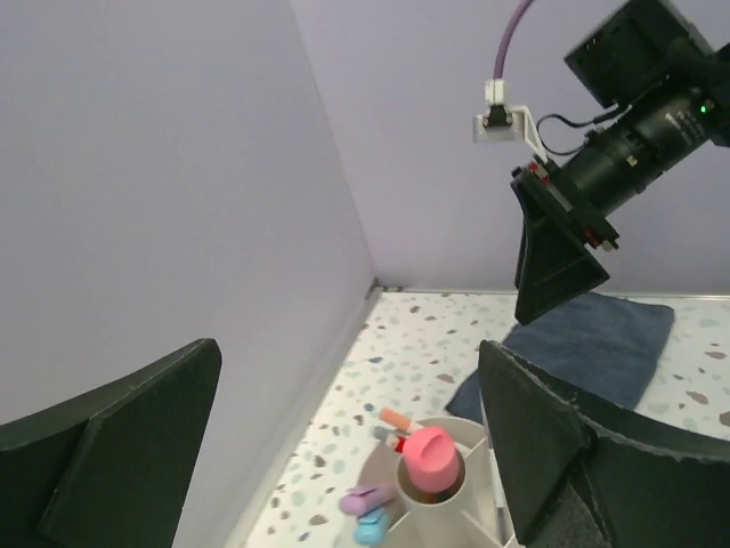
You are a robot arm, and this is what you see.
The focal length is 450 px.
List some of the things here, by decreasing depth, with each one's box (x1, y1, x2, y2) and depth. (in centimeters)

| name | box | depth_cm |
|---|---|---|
| dark gray cloth | [446, 293, 674, 422] | 56.3 |
| orange marker | [379, 408, 471, 454] | 43.6 |
| purple marker | [339, 484, 397, 517] | 35.1 |
| pink cylindrical object | [403, 426, 462, 493] | 34.2 |

